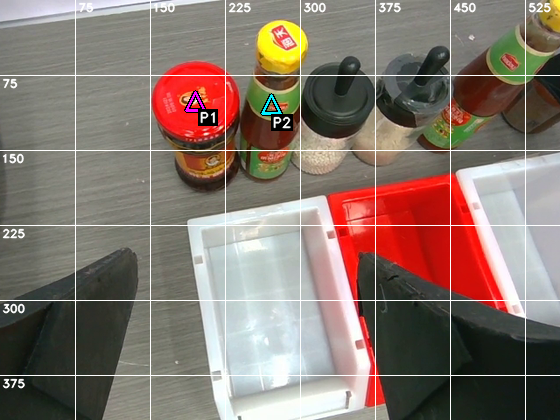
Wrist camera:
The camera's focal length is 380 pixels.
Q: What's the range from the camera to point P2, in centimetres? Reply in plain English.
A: Depth: 27.4 centimeters.
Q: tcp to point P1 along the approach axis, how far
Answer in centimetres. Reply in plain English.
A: Approx. 16.1 centimeters.
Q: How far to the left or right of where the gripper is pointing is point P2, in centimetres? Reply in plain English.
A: Just about 1.6 centimeters right.
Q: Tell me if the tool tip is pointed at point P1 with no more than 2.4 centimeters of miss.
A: no
